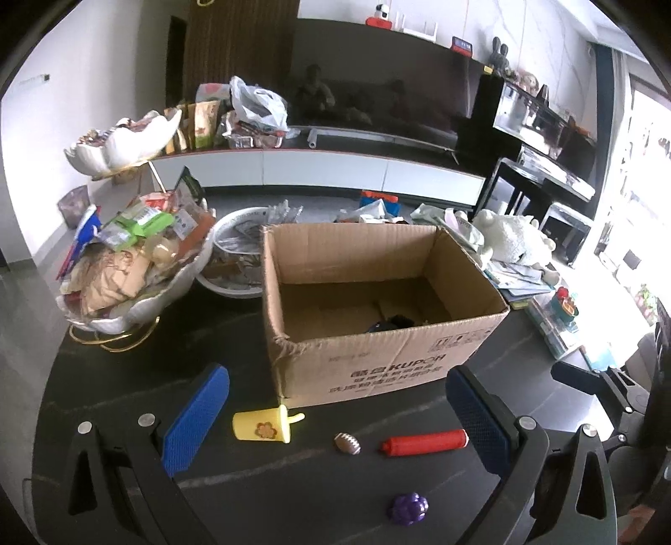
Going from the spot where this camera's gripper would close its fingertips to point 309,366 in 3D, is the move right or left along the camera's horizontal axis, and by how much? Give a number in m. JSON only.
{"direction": "left", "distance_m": 0.020}

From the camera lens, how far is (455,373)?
0.099 m

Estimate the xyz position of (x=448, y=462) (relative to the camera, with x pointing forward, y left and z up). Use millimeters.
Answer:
(244, -137, -208)

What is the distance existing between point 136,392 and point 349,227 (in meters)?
0.349

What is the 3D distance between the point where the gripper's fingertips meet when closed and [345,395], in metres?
0.167

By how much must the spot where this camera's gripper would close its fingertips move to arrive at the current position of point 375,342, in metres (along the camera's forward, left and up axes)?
(0.060, -0.029, -0.003)

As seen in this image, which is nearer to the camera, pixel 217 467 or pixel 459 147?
pixel 217 467

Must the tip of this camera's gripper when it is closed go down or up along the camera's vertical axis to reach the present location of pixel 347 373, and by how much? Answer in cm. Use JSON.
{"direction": "down", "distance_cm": 3.7}

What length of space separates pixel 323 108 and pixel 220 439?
5.078 feet

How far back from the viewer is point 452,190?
1357 millimetres

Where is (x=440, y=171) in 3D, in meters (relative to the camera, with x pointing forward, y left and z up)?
(1.268, -0.591, 0.681)

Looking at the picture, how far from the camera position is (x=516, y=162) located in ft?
3.500

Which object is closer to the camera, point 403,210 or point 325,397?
point 325,397

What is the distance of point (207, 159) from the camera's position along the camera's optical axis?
1.078m

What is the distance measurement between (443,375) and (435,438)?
93mm

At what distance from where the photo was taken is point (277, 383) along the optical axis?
0.719 feet

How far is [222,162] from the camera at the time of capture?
1104mm

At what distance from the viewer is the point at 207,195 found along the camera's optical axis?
48.37 inches

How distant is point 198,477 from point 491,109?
1.988 metres

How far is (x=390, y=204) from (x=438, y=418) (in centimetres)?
36.4

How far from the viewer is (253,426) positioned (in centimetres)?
22.9

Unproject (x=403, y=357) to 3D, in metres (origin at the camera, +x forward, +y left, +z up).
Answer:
(0.224, -0.061, -0.060)

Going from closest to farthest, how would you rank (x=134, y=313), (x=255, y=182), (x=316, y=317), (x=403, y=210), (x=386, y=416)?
1. (x=134, y=313)
2. (x=386, y=416)
3. (x=316, y=317)
4. (x=255, y=182)
5. (x=403, y=210)

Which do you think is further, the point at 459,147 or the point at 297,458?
the point at 459,147

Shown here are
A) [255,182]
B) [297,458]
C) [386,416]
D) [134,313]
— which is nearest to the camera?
[134,313]

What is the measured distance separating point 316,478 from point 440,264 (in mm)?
303

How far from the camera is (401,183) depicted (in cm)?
132.2
